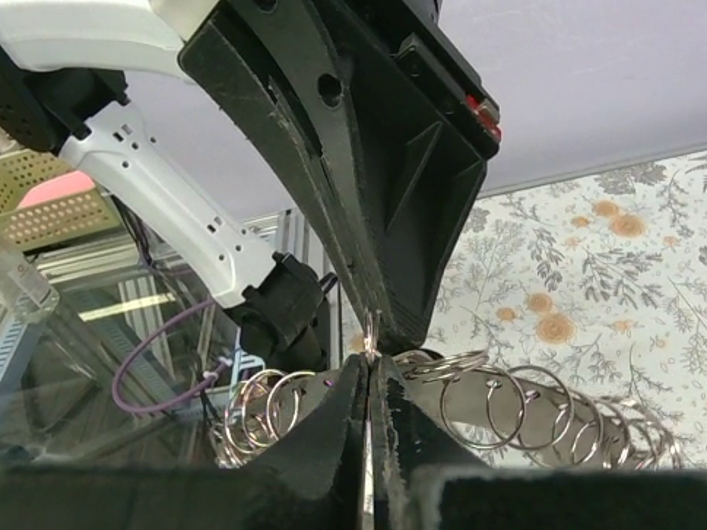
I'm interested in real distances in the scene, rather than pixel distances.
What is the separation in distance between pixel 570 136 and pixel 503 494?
2.803 feet

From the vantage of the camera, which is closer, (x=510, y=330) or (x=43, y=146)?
(x=43, y=146)

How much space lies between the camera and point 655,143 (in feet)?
2.680

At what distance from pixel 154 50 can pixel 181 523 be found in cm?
35.1

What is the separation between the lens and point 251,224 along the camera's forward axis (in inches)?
34.65

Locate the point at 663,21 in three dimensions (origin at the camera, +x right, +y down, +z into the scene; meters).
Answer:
(0.382, -0.300, 0.699)

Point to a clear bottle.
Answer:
(2, 270)

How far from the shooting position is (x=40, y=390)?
739 mm

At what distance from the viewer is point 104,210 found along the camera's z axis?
0.935 m

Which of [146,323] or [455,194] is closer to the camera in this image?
[455,194]

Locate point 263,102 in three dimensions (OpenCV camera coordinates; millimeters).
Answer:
(-28, -51, 186)

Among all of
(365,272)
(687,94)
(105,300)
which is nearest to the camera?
(365,272)

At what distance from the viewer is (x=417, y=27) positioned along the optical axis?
0.633 ft

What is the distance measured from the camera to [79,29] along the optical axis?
1.184 ft

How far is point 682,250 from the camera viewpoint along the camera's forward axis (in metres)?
0.629

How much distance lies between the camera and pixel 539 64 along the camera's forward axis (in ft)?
2.413

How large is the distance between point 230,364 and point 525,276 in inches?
14.27

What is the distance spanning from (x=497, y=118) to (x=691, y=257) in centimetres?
52.7
